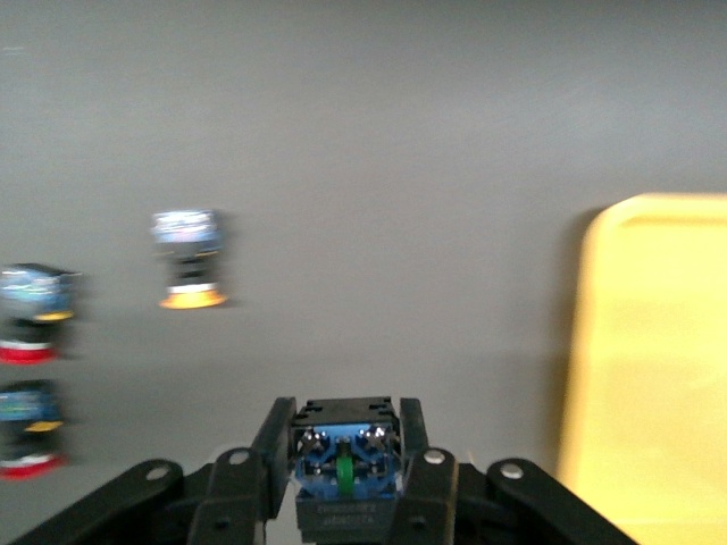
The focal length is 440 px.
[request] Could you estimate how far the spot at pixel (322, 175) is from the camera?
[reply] About 36 cm.
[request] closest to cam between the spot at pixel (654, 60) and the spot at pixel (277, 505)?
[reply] the spot at pixel (277, 505)
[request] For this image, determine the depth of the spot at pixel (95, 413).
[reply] Its depth is about 39 cm.
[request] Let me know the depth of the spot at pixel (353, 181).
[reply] Maybe 36 cm.
